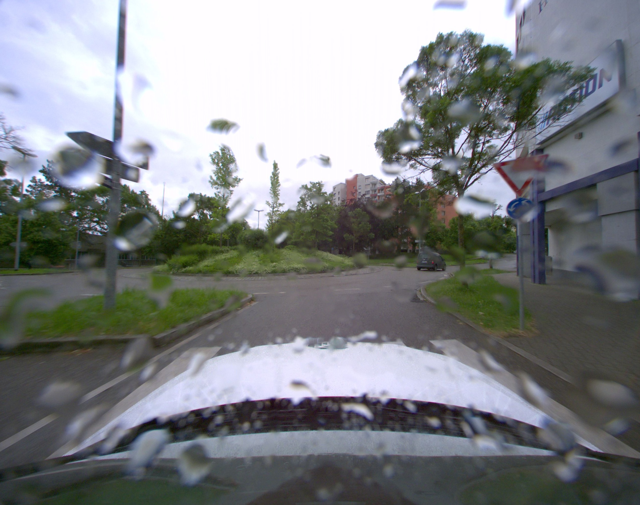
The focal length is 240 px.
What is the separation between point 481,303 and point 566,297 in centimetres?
436

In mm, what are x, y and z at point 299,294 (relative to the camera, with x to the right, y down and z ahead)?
(-902, 1535, 8651)

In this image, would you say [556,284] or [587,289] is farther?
[556,284]

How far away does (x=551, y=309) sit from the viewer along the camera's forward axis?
251 inches

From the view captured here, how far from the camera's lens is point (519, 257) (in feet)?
54.8

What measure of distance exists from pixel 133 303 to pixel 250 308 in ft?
8.32

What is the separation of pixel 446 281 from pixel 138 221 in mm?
34387

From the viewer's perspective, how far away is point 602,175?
30.3 ft

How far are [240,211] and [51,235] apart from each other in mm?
22449

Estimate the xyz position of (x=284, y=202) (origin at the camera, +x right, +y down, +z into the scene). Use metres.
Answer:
(-3.47, -4.17, 20.89)

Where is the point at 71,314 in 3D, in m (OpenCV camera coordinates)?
(-4.70, 1.17, 4.44)

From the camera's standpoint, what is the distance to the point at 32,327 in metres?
3.99

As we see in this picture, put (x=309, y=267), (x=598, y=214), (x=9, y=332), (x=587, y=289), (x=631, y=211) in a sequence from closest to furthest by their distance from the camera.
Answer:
(x=9, y=332)
(x=631, y=211)
(x=598, y=214)
(x=587, y=289)
(x=309, y=267)

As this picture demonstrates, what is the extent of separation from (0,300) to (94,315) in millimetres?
6607

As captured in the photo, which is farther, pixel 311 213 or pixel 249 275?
pixel 311 213

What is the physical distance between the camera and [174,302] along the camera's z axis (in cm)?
497

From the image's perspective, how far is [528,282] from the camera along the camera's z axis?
12.6m

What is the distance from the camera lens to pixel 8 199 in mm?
13500

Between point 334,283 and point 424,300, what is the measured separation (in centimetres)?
487

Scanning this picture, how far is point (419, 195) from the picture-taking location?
11174 mm

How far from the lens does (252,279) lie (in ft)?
45.5

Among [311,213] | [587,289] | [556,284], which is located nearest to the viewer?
[587,289]
